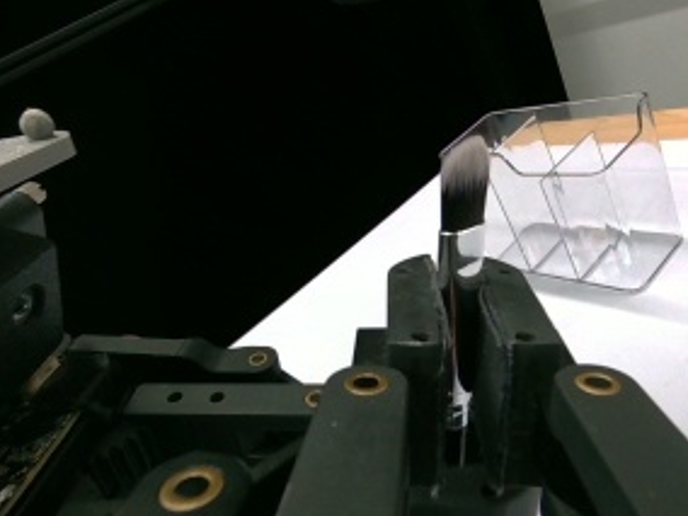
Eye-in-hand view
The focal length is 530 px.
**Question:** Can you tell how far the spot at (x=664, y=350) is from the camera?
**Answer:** Approximately 25.5 cm

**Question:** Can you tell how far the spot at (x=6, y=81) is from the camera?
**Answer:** Approximately 90.3 cm

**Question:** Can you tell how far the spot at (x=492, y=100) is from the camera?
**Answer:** Approximately 138.8 cm

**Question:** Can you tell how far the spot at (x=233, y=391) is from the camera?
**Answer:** Approximately 10.7 cm

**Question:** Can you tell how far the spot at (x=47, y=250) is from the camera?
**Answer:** Approximately 12.9 cm

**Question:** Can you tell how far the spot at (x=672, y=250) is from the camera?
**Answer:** Approximately 30.5 cm

